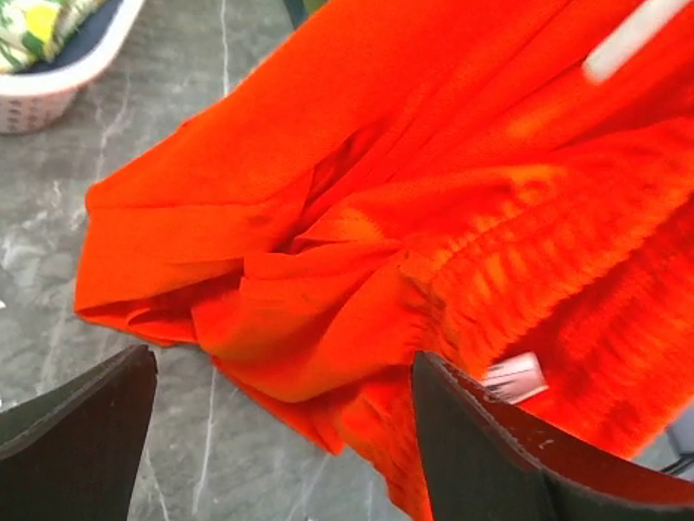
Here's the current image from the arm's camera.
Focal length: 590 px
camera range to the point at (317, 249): 24.7 centimetres
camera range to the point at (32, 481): 7.9 centimetres
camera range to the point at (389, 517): 42.1 centimetres
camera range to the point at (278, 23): 54.7 centimetres
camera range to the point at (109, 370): 11.8 centimetres
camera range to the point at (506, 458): 8.1 centimetres
